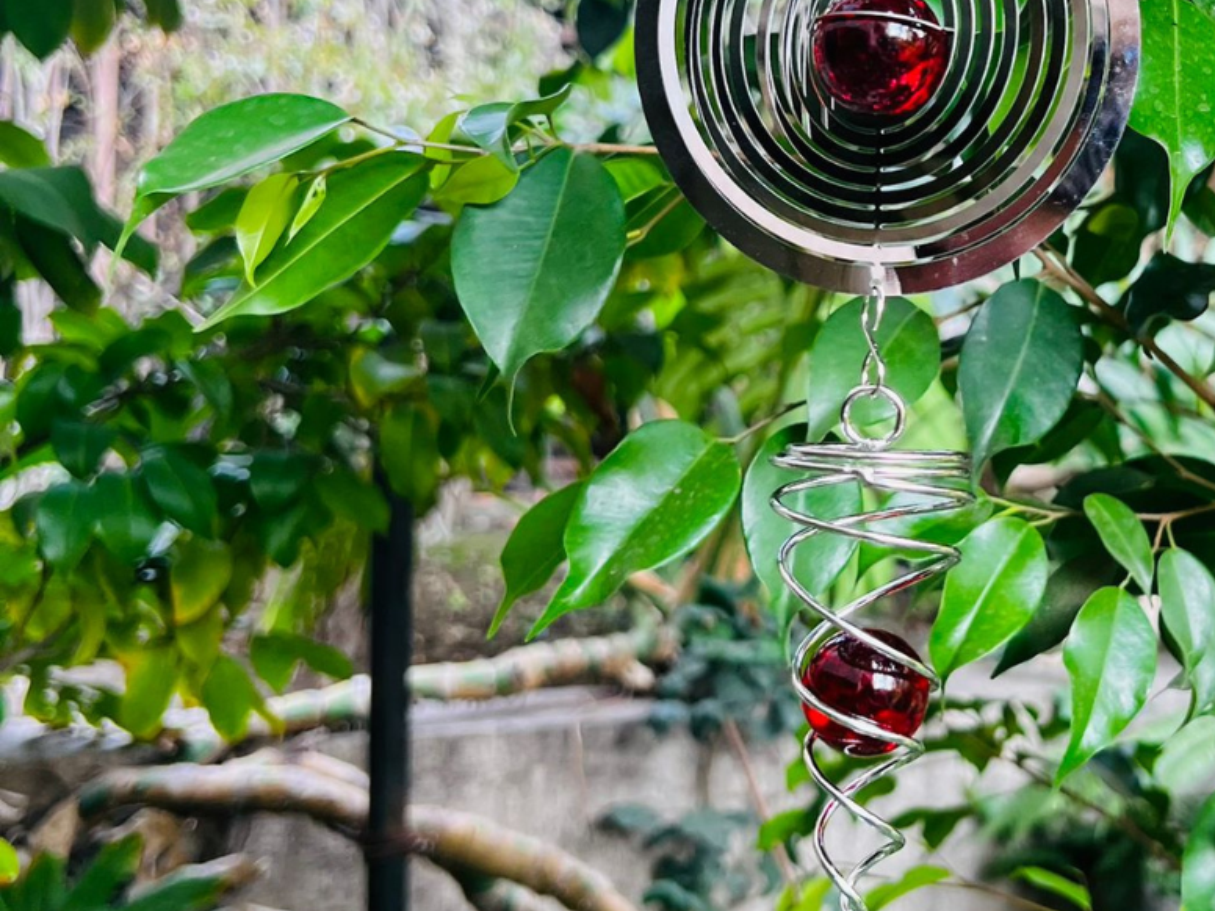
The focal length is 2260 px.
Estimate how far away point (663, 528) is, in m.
0.629
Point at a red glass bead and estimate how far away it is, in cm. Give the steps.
Pixel: (880, 52)
Edge pixels: (822, 14), (937, 86)
Span in the image = sqrt((937 - 822)^2 + (86 - 14)^2) = 136 px
Physical span ≈ 3.5 cm
Distance = focal length * physical span / span in the image = 2260 * 3.5 / 136 = 58.2 cm
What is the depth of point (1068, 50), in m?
0.599
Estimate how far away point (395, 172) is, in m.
0.640
